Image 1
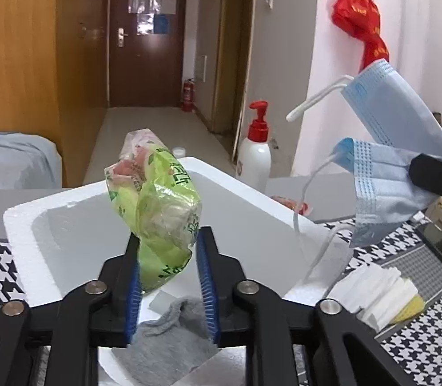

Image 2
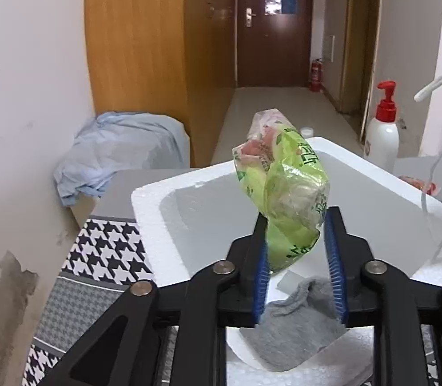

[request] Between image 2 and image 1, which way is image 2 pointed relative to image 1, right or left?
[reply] Left
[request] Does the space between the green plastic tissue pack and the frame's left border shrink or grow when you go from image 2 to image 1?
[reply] Shrink
